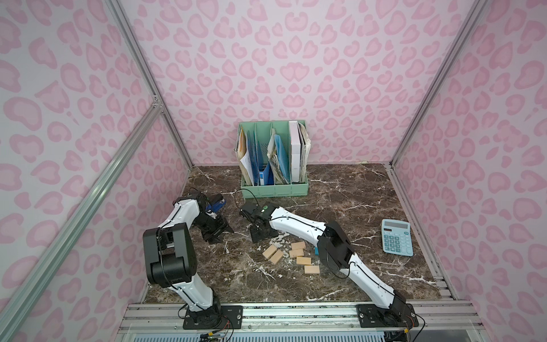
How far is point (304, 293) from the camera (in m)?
0.802
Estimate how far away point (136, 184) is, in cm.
84.1
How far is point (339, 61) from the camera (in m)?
0.869
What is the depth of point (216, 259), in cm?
88.8
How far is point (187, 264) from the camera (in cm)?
47.8
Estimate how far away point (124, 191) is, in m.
0.774
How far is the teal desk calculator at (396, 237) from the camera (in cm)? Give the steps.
Real span ~ 12.8 cm
Opposite edges: (382, 237), (411, 237)
Apparent span = 411 - 382 = 29 px
Focal length ~ 210 px
Depth = focal length * real span / apparent span = 210 * 12.8 / 29 = 92.7 cm
